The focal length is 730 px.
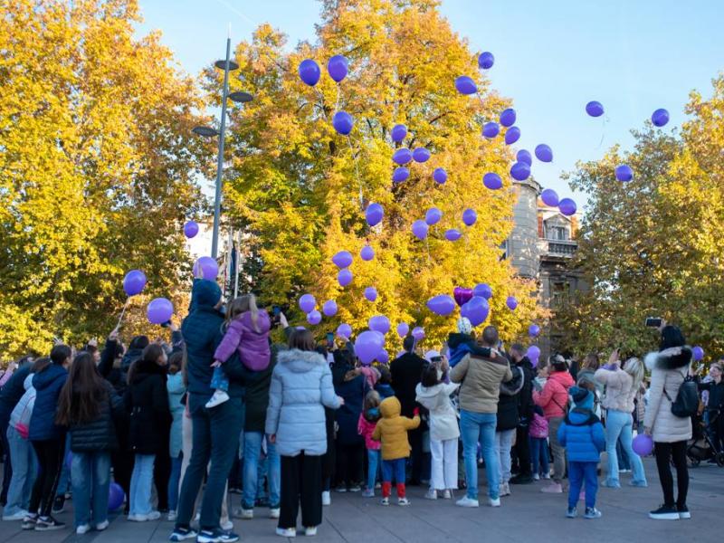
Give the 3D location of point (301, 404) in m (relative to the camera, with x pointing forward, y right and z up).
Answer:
(6.74, -0.56, -1.22)

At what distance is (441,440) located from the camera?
9289 mm

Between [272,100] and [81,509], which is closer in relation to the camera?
[81,509]

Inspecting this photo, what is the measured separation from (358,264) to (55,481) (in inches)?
524

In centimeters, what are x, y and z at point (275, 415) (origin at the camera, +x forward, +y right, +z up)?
(679, -80, -134)

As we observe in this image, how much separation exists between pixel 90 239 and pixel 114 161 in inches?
118

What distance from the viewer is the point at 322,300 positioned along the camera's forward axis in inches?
810

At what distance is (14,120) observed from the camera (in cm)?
2297

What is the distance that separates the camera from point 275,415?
679 cm

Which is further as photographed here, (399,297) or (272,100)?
(272,100)

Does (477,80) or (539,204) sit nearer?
(477,80)

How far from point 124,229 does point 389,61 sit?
35.8 feet

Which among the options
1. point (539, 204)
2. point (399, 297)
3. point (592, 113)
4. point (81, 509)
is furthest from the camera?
point (539, 204)

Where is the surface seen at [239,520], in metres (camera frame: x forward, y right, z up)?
(7.61, -1.28, -2.60)

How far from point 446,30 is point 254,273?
38.0 feet

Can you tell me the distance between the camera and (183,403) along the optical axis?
7352 mm

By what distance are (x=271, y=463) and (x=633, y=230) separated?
2589 centimetres

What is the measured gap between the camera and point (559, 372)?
10789 mm

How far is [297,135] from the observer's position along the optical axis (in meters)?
23.2

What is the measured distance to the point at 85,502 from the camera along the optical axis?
7059 mm

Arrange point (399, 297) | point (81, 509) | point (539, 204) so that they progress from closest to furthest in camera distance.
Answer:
point (81, 509)
point (399, 297)
point (539, 204)

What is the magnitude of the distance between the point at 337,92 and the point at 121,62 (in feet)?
26.7

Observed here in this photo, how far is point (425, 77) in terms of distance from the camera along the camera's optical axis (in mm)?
23781
